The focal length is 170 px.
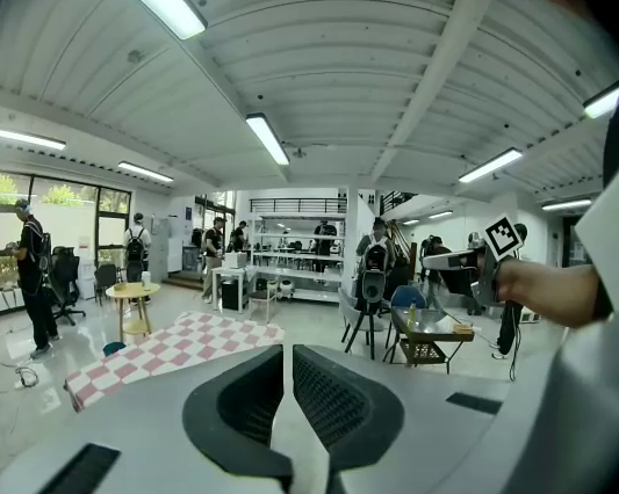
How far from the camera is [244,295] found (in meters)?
3.27

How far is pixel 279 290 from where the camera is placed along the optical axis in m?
3.97

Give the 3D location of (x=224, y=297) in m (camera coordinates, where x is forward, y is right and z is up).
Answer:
(3.109, -1.644, -0.977)

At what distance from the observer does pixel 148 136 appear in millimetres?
2041

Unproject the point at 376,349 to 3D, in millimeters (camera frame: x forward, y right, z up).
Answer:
(2211, 982, -1424)

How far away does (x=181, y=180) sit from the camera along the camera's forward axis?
14.552 ft

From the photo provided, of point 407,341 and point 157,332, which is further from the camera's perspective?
point 407,341

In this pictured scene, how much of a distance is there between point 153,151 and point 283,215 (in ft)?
10.19

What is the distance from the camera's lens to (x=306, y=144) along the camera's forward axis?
2839mm

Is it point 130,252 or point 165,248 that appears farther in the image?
point 165,248

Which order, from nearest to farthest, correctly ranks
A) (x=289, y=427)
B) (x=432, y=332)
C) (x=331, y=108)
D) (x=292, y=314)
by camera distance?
1. (x=289, y=427)
2. (x=432, y=332)
3. (x=331, y=108)
4. (x=292, y=314)

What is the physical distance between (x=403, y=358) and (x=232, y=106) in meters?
3.73

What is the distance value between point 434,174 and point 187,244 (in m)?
8.18

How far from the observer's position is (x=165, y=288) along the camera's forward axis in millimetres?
3859

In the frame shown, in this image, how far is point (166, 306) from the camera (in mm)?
2730

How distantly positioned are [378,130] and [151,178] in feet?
19.13

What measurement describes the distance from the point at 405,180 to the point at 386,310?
3.33 meters

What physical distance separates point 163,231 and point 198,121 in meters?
3.96

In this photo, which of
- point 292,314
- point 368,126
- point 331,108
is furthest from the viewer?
point 292,314

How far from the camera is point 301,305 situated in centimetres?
375.1

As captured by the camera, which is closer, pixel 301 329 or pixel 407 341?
pixel 407 341

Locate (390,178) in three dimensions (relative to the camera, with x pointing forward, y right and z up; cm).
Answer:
(438.9, 213.0, 181.3)

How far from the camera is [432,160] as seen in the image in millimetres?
3194
